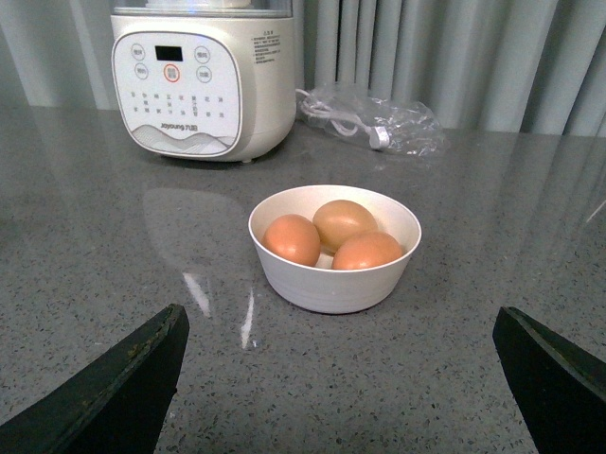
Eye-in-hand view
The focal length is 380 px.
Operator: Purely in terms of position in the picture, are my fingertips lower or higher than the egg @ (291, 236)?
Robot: lower
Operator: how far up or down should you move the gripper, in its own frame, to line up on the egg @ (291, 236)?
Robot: down 0.063 m
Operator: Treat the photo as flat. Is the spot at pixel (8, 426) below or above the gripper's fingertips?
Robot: below
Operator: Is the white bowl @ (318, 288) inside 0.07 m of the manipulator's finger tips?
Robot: no
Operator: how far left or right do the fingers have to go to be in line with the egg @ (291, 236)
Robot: left 0.017 m
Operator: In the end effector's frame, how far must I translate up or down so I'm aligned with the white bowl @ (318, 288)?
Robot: down 0.074 m
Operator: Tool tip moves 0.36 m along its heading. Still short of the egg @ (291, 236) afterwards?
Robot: no
